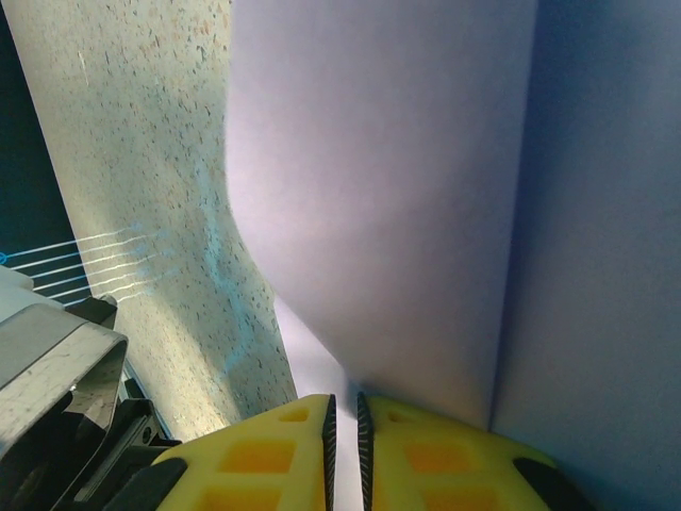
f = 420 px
1. Straight-line distance, the spot at 112,184 to the spot at 602,454 (mm)?
283
2. Quick one: depth of the spot at 112,184 (mm)?
260
3. Camera distance of the spot at 194,375 (mm)?
233
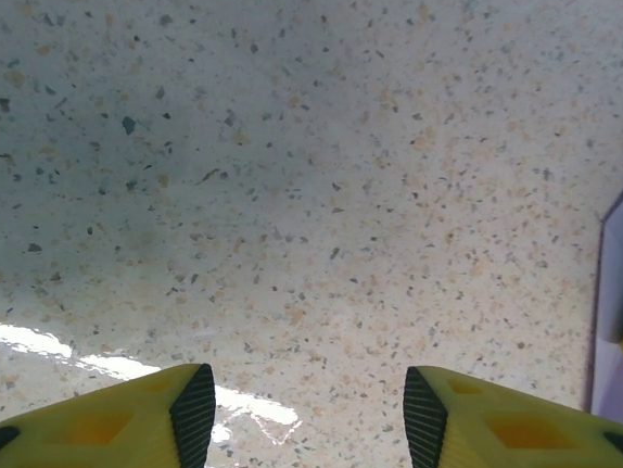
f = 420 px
4. Straight-line distance, the spot at 266,40 to the spot at 205,445 (mm)?
105
5. Quick one: depth of the spot at 205,445 (mm)?
88
6. Camera distance of the spot at 99,124 (mm)?
107
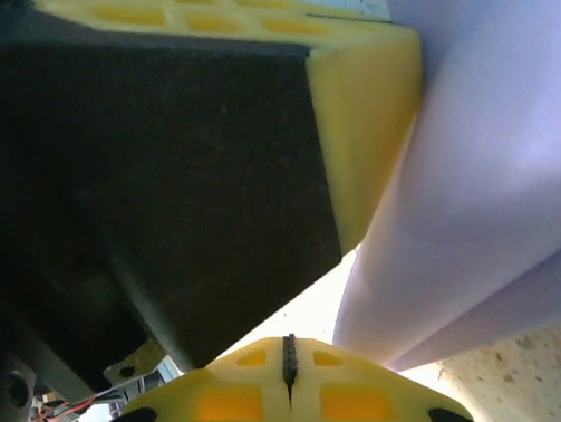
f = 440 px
7. Straight-line distance, the spot at 281,379 to the spot at 486,344 (mm)?
37
8. Quick one: depth of the spot at 281,379 (mm)?
72
9. Camera distance of the spot at 442,320 (mm)?
78
